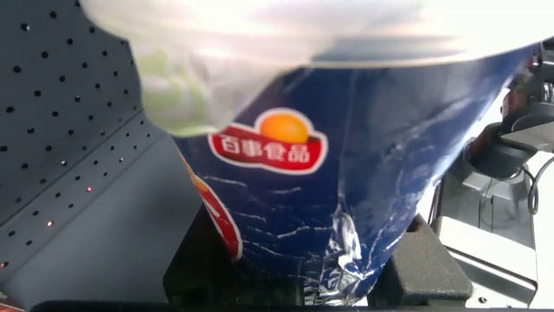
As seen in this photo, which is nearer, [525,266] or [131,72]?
[131,72]

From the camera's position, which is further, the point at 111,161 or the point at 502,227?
the point at 502,227

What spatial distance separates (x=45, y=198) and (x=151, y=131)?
0.141 metres

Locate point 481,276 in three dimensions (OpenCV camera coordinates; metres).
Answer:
(0.299, 0.169, 0.412)

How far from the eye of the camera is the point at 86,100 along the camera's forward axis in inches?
11.51

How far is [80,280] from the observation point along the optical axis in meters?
0.285

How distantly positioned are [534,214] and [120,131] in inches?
25.32

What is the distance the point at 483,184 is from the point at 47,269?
25.06 inches

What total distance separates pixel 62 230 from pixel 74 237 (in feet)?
0.059

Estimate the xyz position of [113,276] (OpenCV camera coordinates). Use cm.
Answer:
(-16.4, 11.7, 28.8)

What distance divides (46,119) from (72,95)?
3.2 centimetres

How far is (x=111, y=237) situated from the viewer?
1.030 feet

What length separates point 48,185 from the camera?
11.49 inches

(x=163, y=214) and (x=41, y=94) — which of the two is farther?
(x=163, y=214)

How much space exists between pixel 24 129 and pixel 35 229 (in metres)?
0.110

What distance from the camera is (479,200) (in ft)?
1.628

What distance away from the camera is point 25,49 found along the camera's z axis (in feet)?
0.762

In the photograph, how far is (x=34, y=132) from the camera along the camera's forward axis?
10.30 inches

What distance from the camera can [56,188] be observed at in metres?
0.299

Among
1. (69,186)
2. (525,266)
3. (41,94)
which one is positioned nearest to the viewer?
(41,94)

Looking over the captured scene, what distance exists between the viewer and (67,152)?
295 mm

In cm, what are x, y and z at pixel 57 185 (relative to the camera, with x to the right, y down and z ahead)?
(-23.0, 2.7, 29.9)

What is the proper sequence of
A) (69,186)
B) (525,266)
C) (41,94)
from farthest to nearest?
(525,266) → (69,186) → (41,94)
